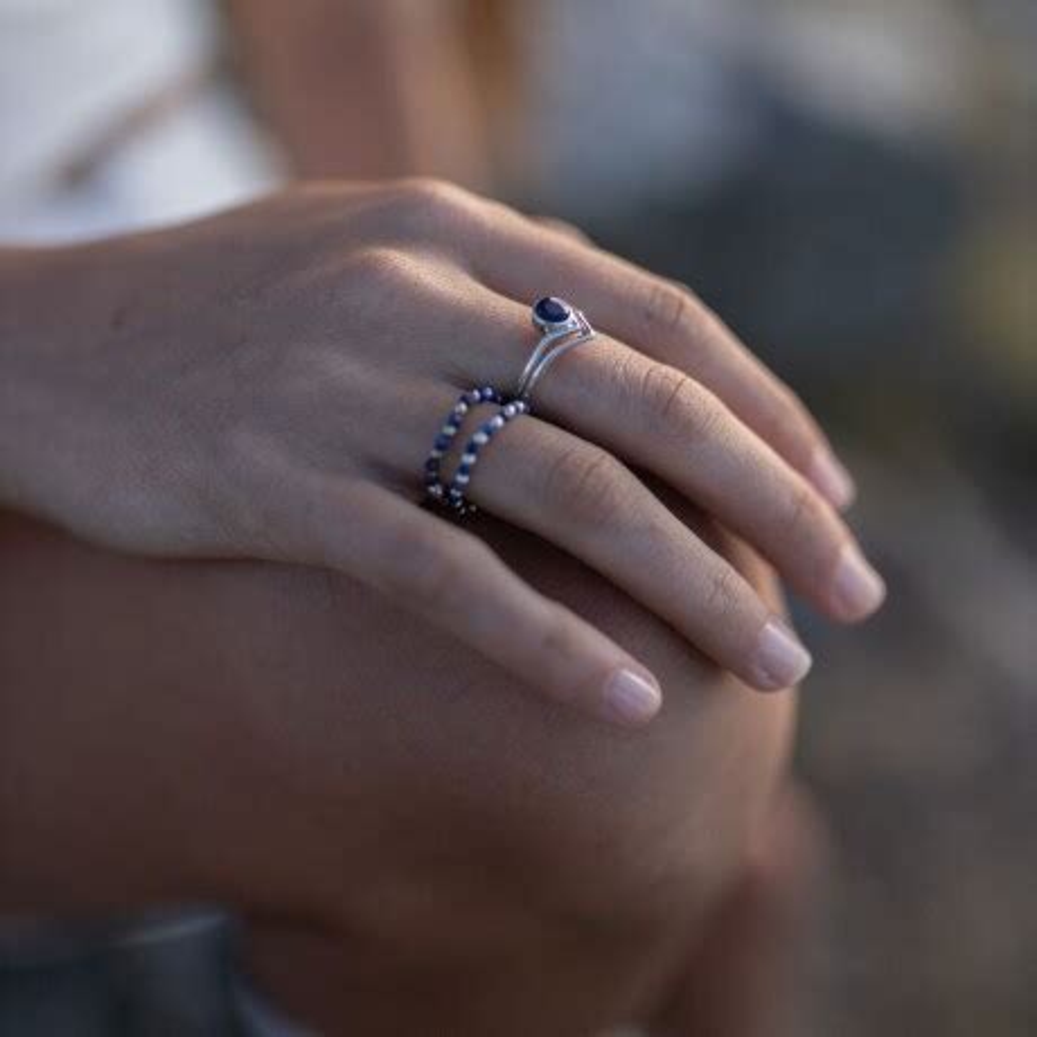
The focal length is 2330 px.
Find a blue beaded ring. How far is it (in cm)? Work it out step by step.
Location: (449, 436)
Edge pixels: (427, 499), (483, 386)
Span in the image = √((483 − 427)² + (499 − 386)²) = 126 px
Physical span ≈ 2.0 cm
Distance from the camera = focal length × physical span ÷ span in the image = 2330 × 2.0 ÷ 126 = 37.0 cm
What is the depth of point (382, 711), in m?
0.367
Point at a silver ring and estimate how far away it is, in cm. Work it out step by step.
Location: (553, 339)
Edge pixels: (519, 397), (571, 305)
Span in the image = √((571 − 519)² + (397 − 305)²) = 106 px
Physical span ≈ 1.7 cm
Distance from the camera = focal length × physical span ÷ span in the image = 2330 × 1.7 ÷ 106 = 37.4 cm
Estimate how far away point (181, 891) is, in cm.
40.5
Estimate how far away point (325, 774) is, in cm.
37.3
